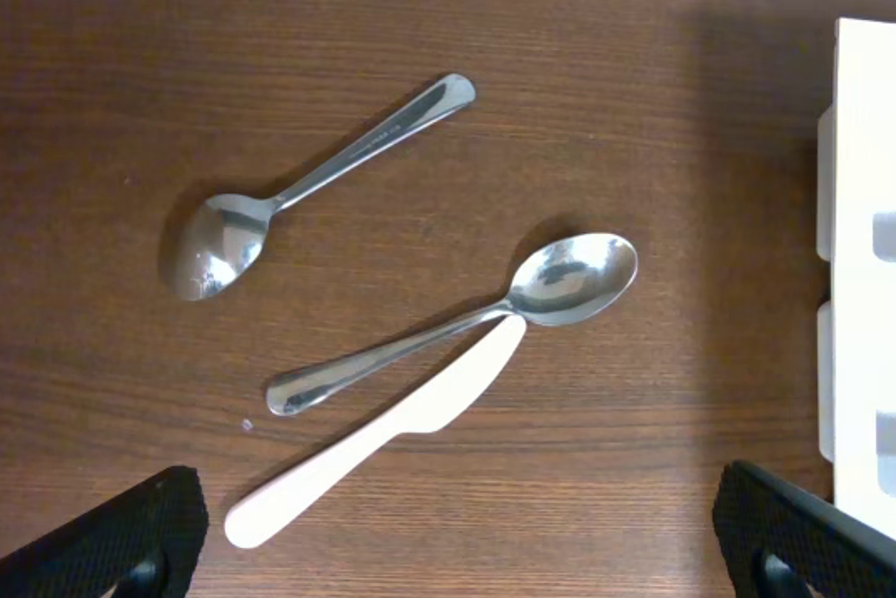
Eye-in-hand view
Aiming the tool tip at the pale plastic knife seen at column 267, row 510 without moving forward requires 9.5 centimetres left and 13.5 centimetres down.
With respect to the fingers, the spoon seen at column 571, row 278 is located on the right.
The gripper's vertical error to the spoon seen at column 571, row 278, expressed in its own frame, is 3.9 centimetres down.
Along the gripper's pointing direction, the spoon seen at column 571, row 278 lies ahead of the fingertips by 18.4 centimetres.
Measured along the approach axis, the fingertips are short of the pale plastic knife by 12.1 centimetres.
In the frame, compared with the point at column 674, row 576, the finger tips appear higher.
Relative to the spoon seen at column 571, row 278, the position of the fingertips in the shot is lower.
